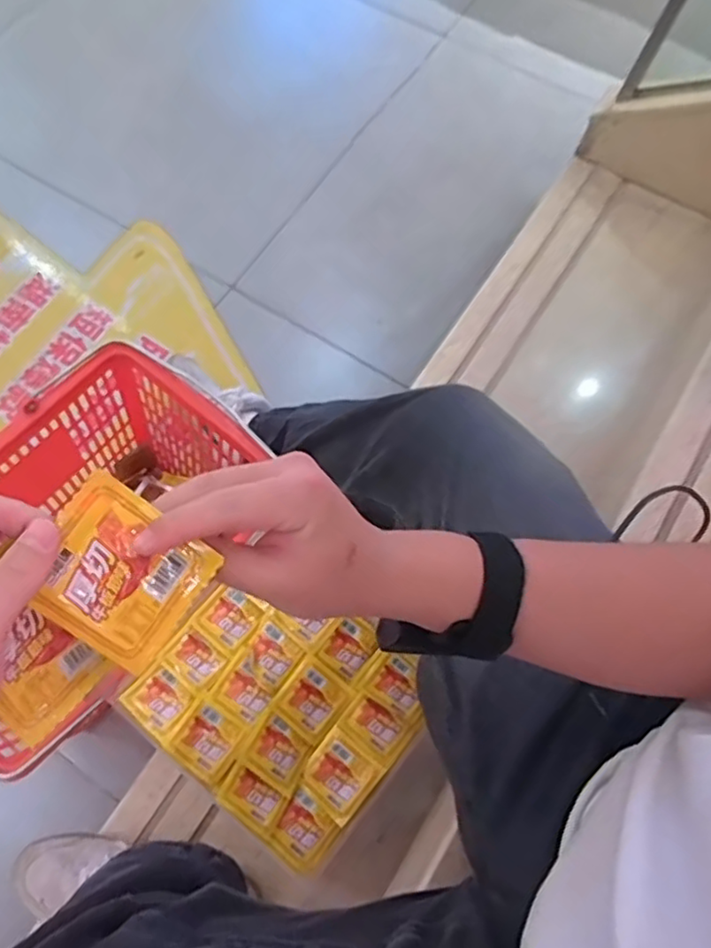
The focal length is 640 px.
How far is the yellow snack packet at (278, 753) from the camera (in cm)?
64.7
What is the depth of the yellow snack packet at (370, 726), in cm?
65.6
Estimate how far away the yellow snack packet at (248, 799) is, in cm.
63.1
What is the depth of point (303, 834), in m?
0.630
